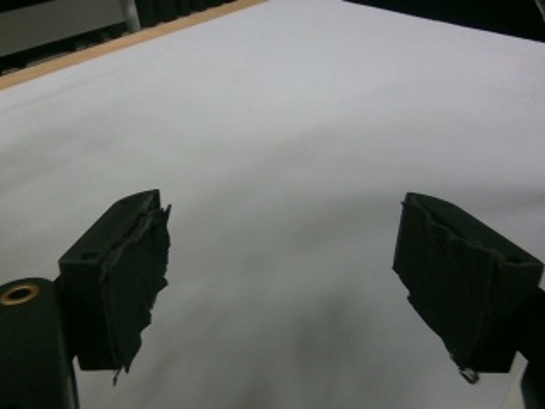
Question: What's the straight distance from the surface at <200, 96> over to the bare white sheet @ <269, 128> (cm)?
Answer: Straight line: 9.4 centimetres.

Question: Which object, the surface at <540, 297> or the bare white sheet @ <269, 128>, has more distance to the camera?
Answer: The bare white sheet @ <269, 128>, I'd say.

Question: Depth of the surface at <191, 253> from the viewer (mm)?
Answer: It's roughly 227 millimetres from the lens.

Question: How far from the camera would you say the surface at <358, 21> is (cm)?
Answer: The depth is 53.5 centimetres.

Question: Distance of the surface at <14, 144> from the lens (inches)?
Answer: Close to 12.3 inches.

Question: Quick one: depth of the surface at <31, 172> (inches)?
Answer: Somewhere near 11.1 inches.

